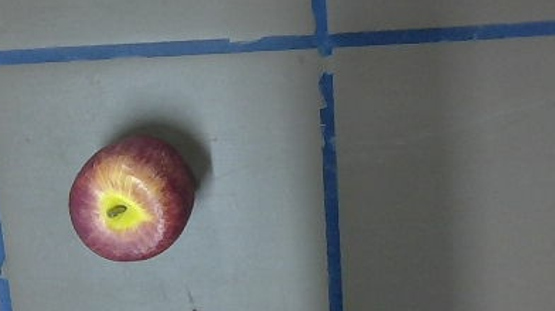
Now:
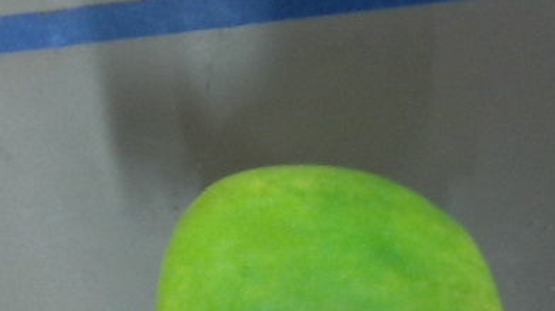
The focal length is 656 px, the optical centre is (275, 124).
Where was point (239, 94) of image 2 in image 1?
out of view
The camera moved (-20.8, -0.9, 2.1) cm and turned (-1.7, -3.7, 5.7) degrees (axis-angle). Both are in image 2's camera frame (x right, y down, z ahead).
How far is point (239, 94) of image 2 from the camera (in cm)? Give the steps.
Same point in image 1: out of view, so can't triangulate
Depth ≈ 18.4 cm
